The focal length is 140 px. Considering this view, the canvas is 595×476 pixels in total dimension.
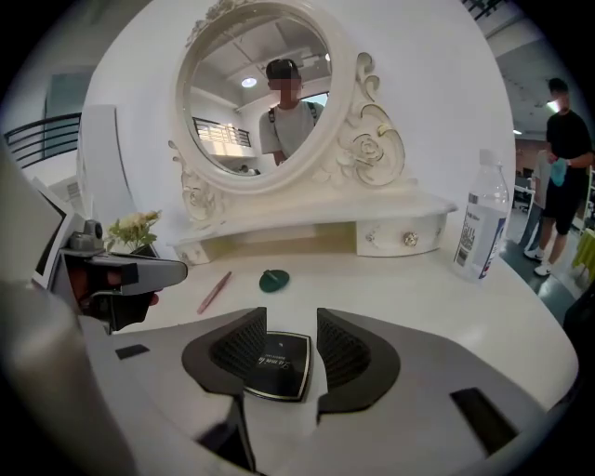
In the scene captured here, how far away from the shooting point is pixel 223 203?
39.5cm

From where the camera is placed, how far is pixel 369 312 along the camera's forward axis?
14.8cm

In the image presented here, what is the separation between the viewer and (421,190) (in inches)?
9.95

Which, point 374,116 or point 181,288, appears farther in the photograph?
point 181,288

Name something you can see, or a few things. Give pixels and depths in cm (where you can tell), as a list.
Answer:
- green lid (275,280): 22.9 cm
- tabletop (418,307): 12.9 cm
- pink pencil (214,291): 23.9 cm
- black compact (272,364): 10.4 cm
- bottle (481,226)

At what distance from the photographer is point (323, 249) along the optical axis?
0.998ft

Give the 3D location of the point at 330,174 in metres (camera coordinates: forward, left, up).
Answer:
(0.298, -0.077, 0.146)

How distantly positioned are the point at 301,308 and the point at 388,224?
0.607 ft

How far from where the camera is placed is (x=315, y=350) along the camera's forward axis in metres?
0.122

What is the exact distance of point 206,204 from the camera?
0.406m

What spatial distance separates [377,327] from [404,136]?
1.167 ft

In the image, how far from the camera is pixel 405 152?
0.227 m

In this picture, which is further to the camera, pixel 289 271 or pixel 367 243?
pixel 289 271

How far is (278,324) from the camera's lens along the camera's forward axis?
0.163 m

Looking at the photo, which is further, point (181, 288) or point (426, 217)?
point (181, 288)

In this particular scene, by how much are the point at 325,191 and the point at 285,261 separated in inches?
7.30

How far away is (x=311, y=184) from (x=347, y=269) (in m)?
0.207

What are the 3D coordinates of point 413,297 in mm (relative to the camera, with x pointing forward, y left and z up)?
(142, -150, -76)
